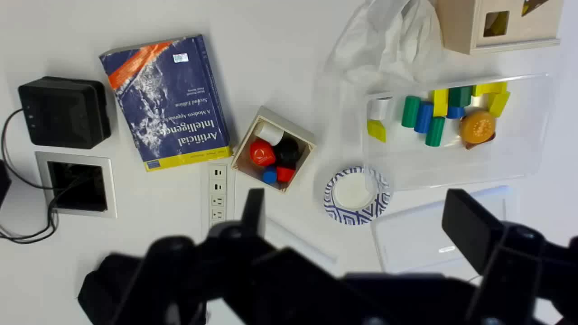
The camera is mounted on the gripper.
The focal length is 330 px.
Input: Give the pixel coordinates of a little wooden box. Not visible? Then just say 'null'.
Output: (289,127)
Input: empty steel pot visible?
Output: Nope
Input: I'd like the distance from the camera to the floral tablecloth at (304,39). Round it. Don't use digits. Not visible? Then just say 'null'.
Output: null
